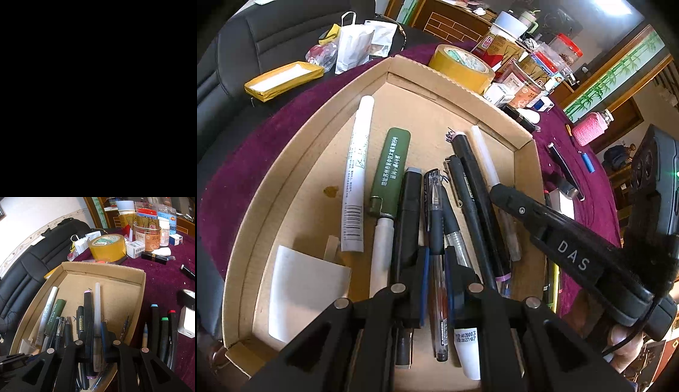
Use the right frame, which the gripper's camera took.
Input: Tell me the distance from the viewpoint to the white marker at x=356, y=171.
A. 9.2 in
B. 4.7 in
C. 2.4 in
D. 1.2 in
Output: B
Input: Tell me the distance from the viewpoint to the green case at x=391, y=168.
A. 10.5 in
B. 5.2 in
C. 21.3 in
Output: B
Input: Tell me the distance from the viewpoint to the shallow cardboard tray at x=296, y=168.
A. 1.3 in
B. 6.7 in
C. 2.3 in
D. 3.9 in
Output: D
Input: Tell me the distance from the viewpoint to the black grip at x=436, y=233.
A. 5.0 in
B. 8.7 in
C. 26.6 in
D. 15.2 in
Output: A
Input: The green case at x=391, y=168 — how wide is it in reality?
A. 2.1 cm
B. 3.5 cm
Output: A
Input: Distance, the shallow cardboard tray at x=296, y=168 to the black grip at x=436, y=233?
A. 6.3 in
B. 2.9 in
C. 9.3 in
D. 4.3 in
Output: D
